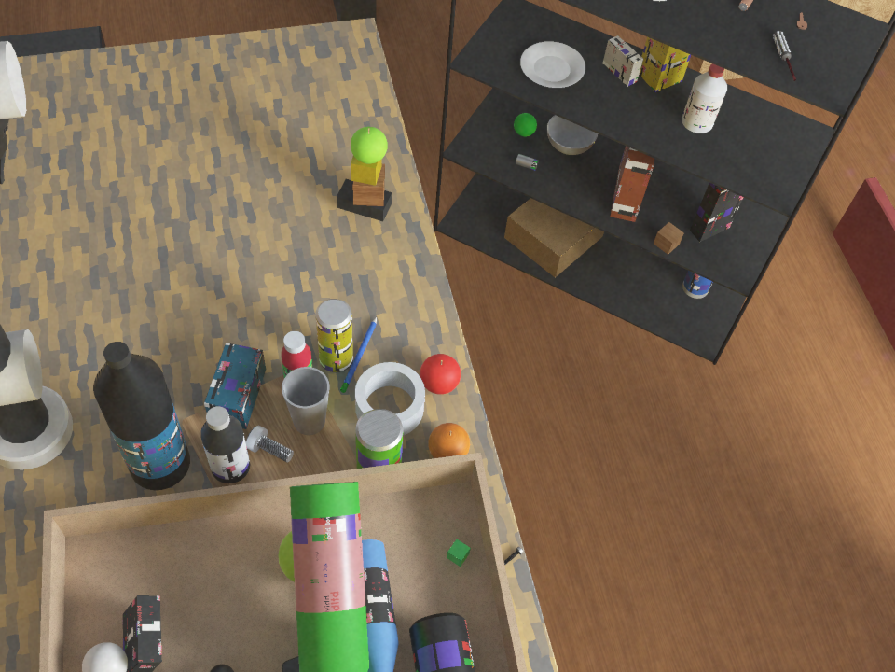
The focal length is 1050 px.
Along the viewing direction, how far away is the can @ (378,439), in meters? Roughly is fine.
About 1.4 m

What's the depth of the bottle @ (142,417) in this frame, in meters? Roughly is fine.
About 1.3 m

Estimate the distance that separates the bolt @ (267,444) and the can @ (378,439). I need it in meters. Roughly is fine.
About 0.2 m

